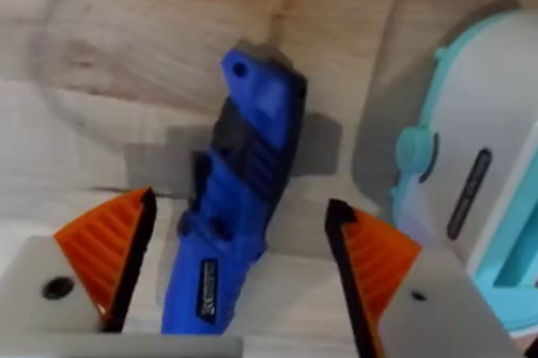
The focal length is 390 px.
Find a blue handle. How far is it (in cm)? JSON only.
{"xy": [232, 214], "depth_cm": 21.2}
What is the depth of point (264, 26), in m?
0.202
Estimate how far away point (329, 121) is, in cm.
22.9
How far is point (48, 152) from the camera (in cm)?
23.2
